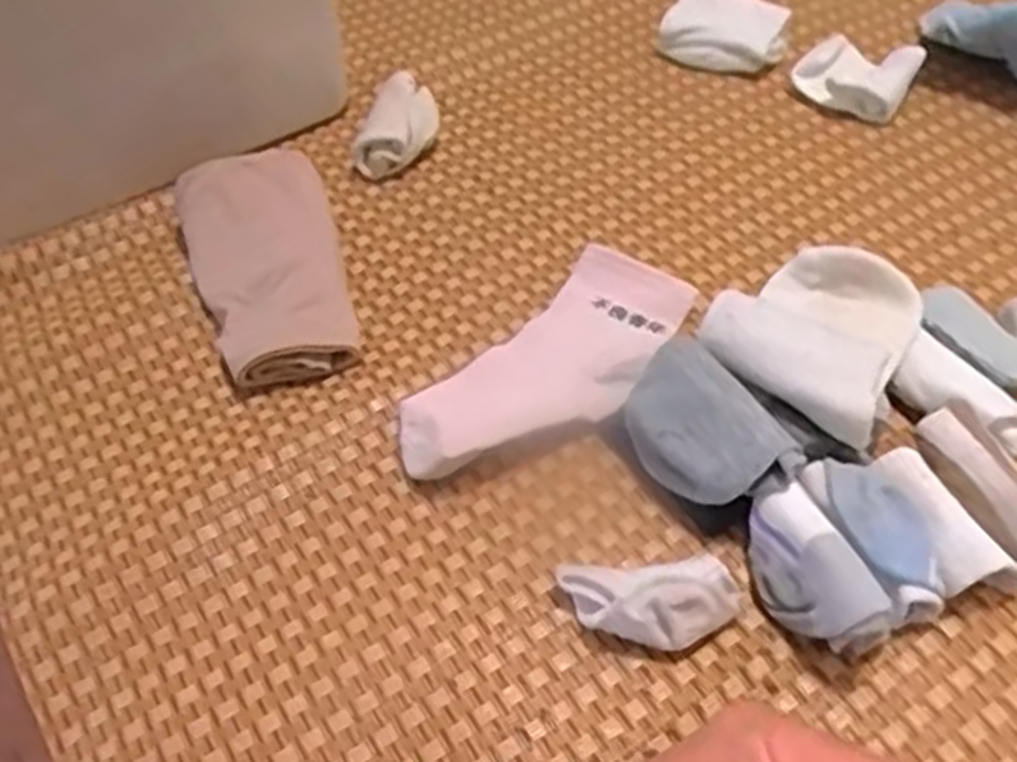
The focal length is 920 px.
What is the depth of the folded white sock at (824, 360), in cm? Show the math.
Opposite edges: (709, 306), (877, 417)
Real span ≈ 11.1 cm
Span in pixels = √((877 − 709)² + (417 − 306)²) = 201 px
Depth = focal length × real span ÷ span in pixels = 920 × 11.1 ÷ 201 = 50.8 cm
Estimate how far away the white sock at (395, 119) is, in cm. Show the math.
Opposite edges: (413, 75), (366, 179)
Real span ≈ 8.4 cm
Span in pixels = √((413 − 366)² + (179 − 75)²) = 114 px
Depth = focal length × real span ÷ span in pixels = 920 × 8.4 ÷ 114 = 67.8 cm
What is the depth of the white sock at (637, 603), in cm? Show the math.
Opposite edges: (573, 610), (741, 596)
Real span ≈ 7.9 cm
Span in pixels = √((741 − 573)² + (610 − 596)²) = 169 px
Depth = focal length × real span ÷ span in pixels = 920 × 7.9 ÷ 169 = 43.0 cm
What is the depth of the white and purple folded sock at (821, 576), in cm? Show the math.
Opposite edges: (759, 492), (882, 640)
Real span ≈ 8.9 cm
Span in pixels = √((882 − 759)² + (640 − 492)²) = 192 px
Depth = focal length × real span ÷ span in pixels = 920 × 8.9 ÷ 192 = 42.6 cm
